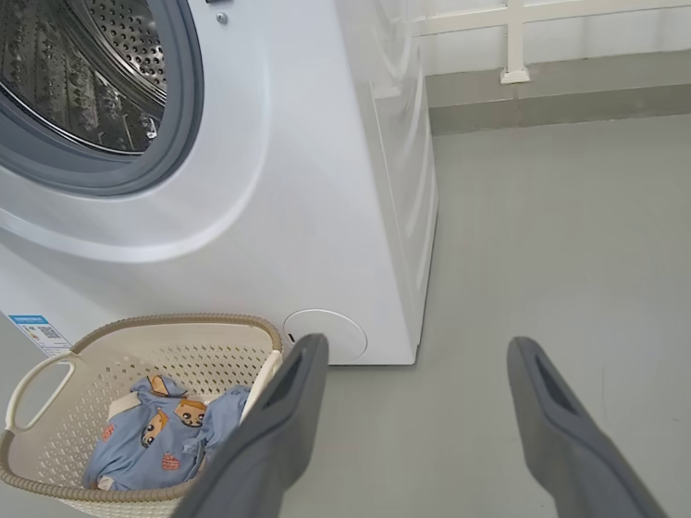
Q: Which object lies further away from the lens, the point at <678, 141> or the point at <315, 37>? Return JSON.
A: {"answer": "point at <678, 141>"}
Q: Depth to the point at <675, 157>, please. (in cm) Return JSON.
A: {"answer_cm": 81.9}
Q: Is it the point at <66, 339> or the point at <662, 405> that's farther from the camera? Return JSON.
A: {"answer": "point at <66, 339>"}
Q: In this picture, how far from the camera is the point at <351, 394> in cm? Return JSON.
A: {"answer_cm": 58.1}
Q: Depth of the point at <504, 50> from the viewer in cm? Return JSON.
A: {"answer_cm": 109.6}
Q: The point at <315, 37> and the point at <678, 141>: distance in cm? Return JSON.
A: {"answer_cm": 87.0}
